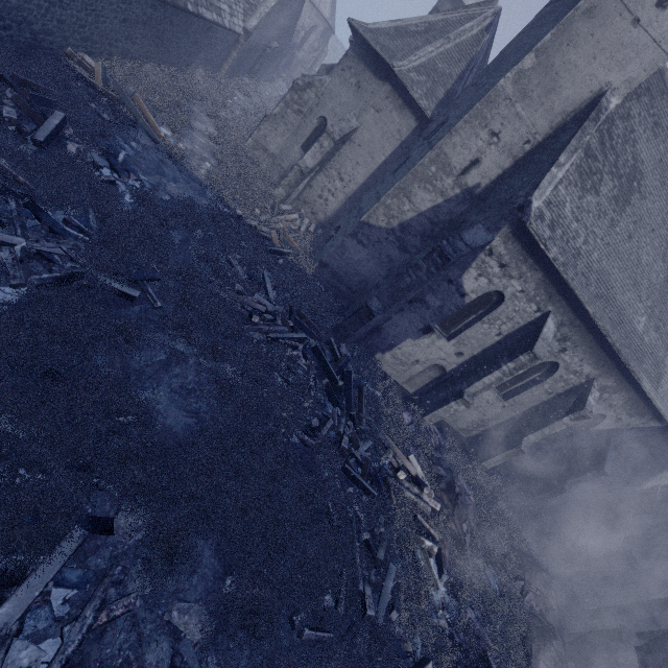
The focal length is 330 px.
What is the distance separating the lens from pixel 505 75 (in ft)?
33.1

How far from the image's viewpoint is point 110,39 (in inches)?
445

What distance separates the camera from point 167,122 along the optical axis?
12.5m

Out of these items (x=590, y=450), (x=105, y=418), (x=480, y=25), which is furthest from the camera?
(x=590, y=450)

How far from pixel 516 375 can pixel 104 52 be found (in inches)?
762

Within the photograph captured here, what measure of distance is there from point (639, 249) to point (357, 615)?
14.6m

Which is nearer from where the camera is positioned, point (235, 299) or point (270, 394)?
point (270, 394)

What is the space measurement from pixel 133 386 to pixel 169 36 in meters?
16.2

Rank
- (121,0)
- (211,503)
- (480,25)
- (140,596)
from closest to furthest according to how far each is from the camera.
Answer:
(140,596), (211,503), (121,0), (480,25)

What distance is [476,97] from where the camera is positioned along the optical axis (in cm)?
1098

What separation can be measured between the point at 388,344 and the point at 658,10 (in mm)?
12148

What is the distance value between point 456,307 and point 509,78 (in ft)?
23.3

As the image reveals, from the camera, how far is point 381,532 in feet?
27.0

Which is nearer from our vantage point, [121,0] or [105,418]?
[105,418]

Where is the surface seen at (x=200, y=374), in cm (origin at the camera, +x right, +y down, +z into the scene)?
(-290, 88, 727)

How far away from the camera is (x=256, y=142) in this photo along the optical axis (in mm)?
16797

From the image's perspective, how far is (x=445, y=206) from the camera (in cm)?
1233

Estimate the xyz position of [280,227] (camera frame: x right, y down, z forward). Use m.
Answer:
(-2.21, -4.40, 13.73)

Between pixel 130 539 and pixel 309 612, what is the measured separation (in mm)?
3307

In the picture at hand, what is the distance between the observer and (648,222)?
12.0 meters

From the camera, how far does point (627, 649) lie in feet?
33.4

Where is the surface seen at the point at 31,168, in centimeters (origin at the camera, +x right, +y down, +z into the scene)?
(-616, -337, 681)

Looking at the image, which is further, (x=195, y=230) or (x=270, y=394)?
(x=195, y=230)
